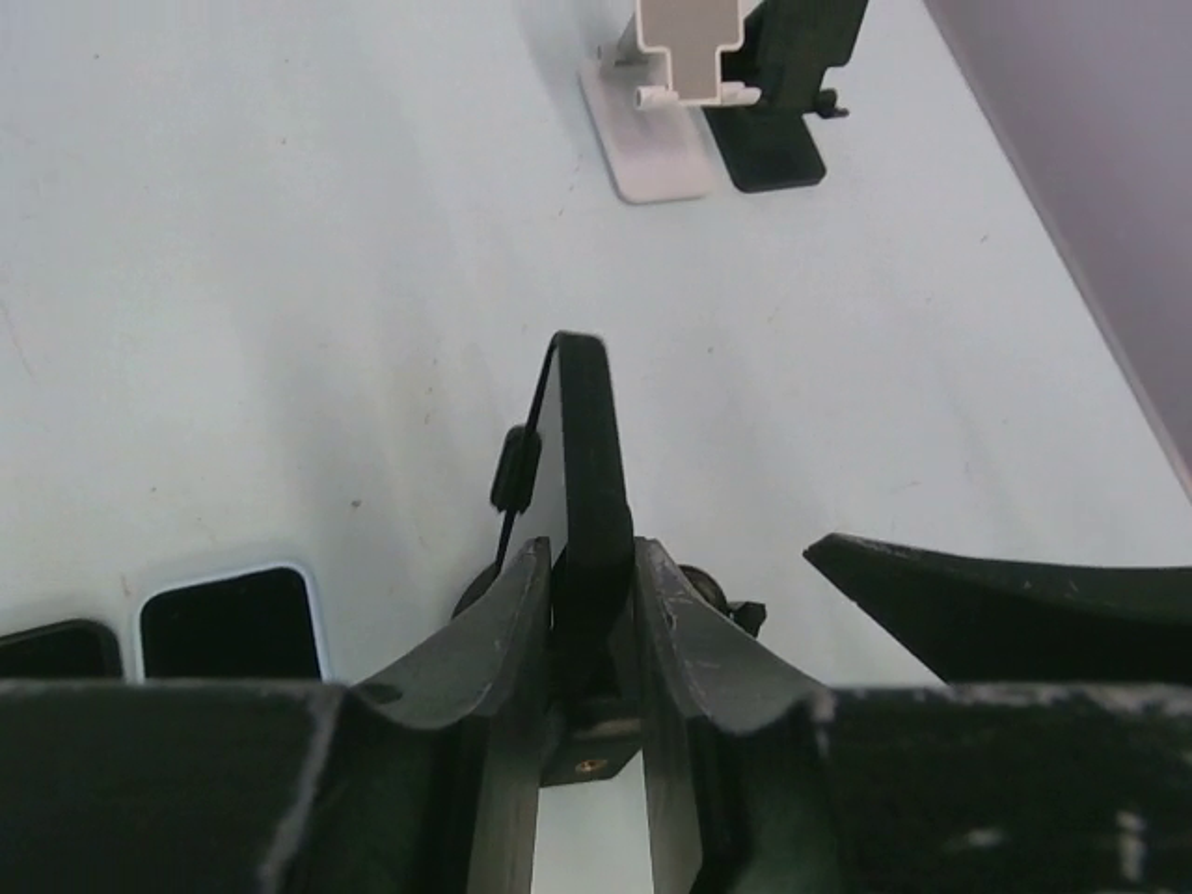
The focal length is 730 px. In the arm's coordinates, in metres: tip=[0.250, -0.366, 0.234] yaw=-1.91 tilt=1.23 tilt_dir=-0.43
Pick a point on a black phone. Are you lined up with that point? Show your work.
Black phone: at (587, 468)
Going straight down, the gripper lands at: (593, 539)
Error right in the picture ≈ -0.004 m
Error up in the picture ≈ 0.011 m
Picture right, in the arm's axes = (cos(yaw), sin(yaw)) = (cos(-1.91), sin(-1.91)) = (-0.333, -0.943)
Picture up, in the arm's axes = (-sin(yaw), cos(yaw)) = (0.943, -0.333)
Move = error right * picture right + error up * picture up = -0.004 * (-0.333, -0.943) + 0.011 * (0.943, -0.333) = (0.012, 0.000) m
Goal = tip + move = (0.250, -0.366) + (0.012, 0.000) = (0.262, -0.366) m
Distance to move = sqrt(0.012^2 + 0.000^2) = 0.012 m
Lined up (within 0.02 m)? 0.012 < 0.02, so yes
